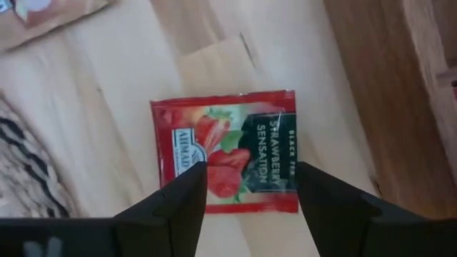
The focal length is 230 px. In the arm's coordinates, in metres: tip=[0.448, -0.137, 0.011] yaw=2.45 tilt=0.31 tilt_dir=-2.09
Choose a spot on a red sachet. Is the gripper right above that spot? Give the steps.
Red sachet: at (227, 150)
Spot straight below the gripper: (250, 166)
Error right in the picture ≈ -0.012 m
Error up in the picture ≈ 0.008 m
Picture right, in the arm's axes = (cos(yaw), sin(yaw)) = (cos(2.45), sin(2.45)) = (-0.770, 0.638)
Picture up, in the arm's axes = (-sin(yaw), cos(yaw)) = (-0.638, -0.770)
Move = error right × picture right + error up × picture up = -0.012 × (-0.770, 0.638) + 0.008 × (-0.638, -0.770) = (0.004, -0.014) m
Target = tip + move = (0.448, -0.137) + (0.004, -0.014) = (0.452, -0.151) m
Distance to move = √(0.004² + (-0.014)²) = 0.015 m
Lined up (within 0.02 m)? 0.015 < 0.02, so yes
